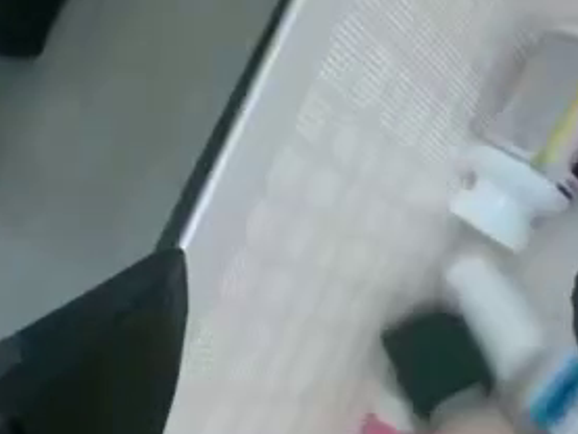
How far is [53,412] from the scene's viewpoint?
2.60 inches

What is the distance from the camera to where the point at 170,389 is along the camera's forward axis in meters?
0.101

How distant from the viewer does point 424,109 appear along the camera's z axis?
375mm

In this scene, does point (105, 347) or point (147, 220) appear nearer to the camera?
point (105, 347)

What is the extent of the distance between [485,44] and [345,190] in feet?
0.419

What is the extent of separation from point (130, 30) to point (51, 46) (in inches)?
18.10

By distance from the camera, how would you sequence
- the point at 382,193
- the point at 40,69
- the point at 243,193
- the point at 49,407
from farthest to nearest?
the point at 40,69
the point at 382,193
the point at 243,193
the point at 49,407

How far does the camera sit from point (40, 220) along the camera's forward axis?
7.737ft

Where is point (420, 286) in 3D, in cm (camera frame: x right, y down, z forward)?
(8.5, 4.5, 43.7)

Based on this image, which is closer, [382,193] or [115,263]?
[382,193]

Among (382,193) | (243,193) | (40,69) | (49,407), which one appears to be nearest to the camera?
(49,407)

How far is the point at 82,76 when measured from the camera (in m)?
2.430

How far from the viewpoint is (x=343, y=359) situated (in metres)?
0.410

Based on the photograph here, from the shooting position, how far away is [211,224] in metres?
0.304

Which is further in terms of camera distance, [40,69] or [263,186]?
[40,69]

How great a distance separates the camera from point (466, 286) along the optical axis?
41.1 centimetres

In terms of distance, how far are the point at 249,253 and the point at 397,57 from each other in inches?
4.99

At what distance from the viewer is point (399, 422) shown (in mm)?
407

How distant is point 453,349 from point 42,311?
2.050m

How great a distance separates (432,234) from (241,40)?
1.655 meters

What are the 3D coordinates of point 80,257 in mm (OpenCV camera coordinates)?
(-658, 125, 2185)

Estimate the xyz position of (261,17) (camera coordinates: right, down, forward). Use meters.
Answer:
(-0.079, -0.586, 1.953)
